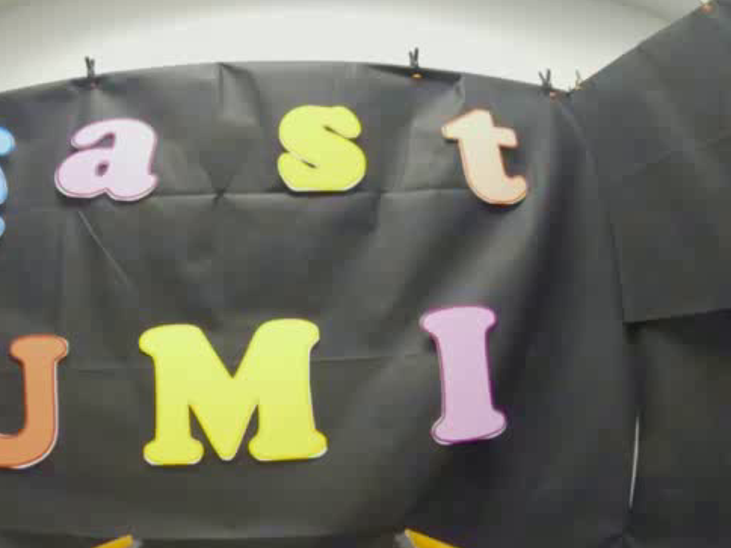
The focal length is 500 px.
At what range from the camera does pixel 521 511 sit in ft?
2.984

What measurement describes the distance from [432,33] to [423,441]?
1.549 meters

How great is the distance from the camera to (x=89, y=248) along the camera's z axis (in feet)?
2.925

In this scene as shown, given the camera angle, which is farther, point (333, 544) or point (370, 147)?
point (370, 147)

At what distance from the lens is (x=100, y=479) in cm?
74.2

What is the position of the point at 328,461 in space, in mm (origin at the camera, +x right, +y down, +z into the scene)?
(-62, 408, 871)

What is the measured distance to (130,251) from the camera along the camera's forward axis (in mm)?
914

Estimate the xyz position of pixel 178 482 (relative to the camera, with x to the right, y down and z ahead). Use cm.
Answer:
(-34.5, 44.5, 78.6)

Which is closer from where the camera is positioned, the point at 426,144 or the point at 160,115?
the point at 160,115

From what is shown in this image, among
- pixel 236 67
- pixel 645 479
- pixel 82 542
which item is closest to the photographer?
pixel 82 542

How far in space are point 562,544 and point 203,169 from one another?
126.6 cm

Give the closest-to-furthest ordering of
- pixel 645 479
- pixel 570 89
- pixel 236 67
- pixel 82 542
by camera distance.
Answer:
pixel 82 542, pixel 645 479, pixel 236 67, pixel 570 89

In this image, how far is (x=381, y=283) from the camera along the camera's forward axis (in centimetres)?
102.7

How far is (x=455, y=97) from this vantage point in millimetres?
1275

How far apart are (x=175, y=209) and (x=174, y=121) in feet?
0.889

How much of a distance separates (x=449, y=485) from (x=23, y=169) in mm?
1239

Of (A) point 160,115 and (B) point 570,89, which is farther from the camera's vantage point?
(B) point 570,89

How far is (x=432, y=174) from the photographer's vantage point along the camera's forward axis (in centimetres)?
115.1

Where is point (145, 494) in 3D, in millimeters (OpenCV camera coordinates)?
(-407, 471, 758)

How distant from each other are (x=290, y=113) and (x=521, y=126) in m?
0.646

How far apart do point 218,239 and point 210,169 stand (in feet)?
0.636

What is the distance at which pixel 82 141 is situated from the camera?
0.954 metres

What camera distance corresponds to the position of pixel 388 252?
1053 millimetres
